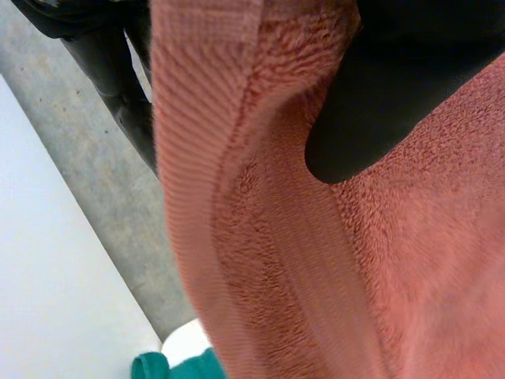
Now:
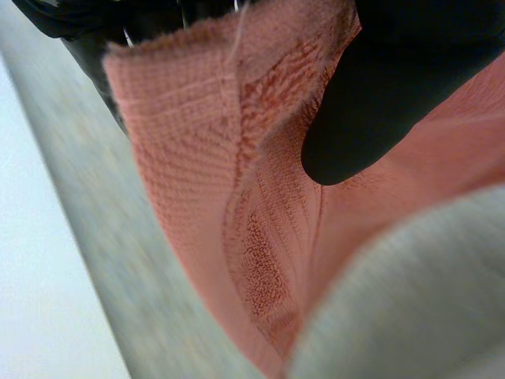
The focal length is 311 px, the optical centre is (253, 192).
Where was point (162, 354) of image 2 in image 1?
[134, 244]
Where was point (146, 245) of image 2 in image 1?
[115, 168]
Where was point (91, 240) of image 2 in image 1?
[69, 162]
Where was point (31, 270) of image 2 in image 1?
[30, 188]
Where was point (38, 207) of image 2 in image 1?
[20, 135]
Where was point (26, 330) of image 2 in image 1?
[38, 229]
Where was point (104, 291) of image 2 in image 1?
[84, 202]
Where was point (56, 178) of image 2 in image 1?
[28, 108]
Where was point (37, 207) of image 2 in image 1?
[19, 136]
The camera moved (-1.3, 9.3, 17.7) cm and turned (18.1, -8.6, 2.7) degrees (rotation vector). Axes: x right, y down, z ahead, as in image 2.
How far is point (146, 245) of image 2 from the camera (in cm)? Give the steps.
Match in image 1: (115, 168)
Lens distortion: small
With the camera's turn undone = (115, 168) rotated by (-18.1, 8.6, -2.7) degrees = (166, 272)
Parallax in y = 272 - 245 = 27 px
Pixels from centre = 272 - 192 = 80 px
Depth = (focal length · move down - pixels from centre · move ahead) / parallax = (311 · 9.3 - 80 · 17.7) / 27 = (2892.3 - 1416) / 27 = 1476.3 / 27 = 54.7 cm
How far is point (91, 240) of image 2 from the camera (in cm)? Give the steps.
Match in image 1: (69, 162)
Lens distortion: small
With the camera's turn undone = (69, 162) rotated by (-18.1, 8.6, -2.7) degrees = (125, 268)
Parallax in x = 125 - 91 = 34 px
Pixels from centre = 125 - 253 = -128 px
Depth = (focal length · move right - pixels from centre · move ahead) / parallax = (311 · (-1.3) - (-128) · 17.7) / 34 = (-404.3 - (-2265.6)) / 34 = 1861.3 / 34 = 54.7 cm
